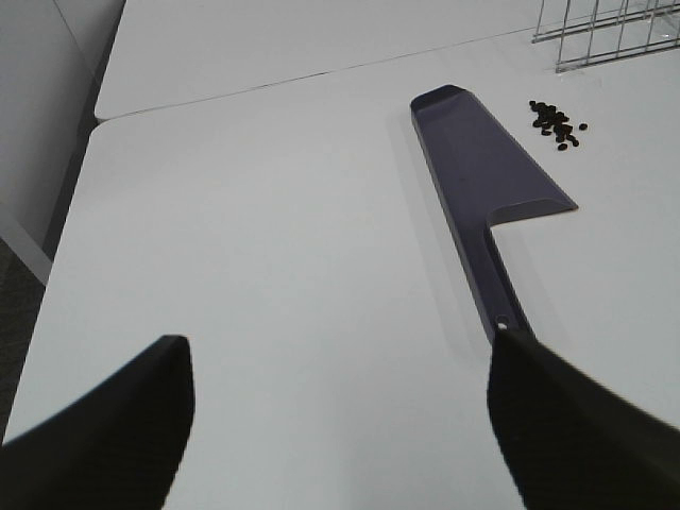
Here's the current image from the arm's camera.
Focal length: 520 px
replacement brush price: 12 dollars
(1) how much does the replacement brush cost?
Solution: the replacement brush costs 12 dollars.
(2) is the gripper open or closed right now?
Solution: it's open, with a wide gap between the two fingers.
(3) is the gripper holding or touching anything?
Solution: no, it doesn't look like it's holding anything.
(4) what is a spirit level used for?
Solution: it's used to check whether a surface is perfectly horizontal or vertical.
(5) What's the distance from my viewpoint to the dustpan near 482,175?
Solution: The camera is 20.8 inches from the dustpan near 482,175.
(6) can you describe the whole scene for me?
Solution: a white table takes up most of the view, with a dark dustpan-like scoop lying on it and a small pile of dark bean-like bits nearby. part of a wire rack shows at the top right corner. two dark gripper fingers come in from the bottom edge.
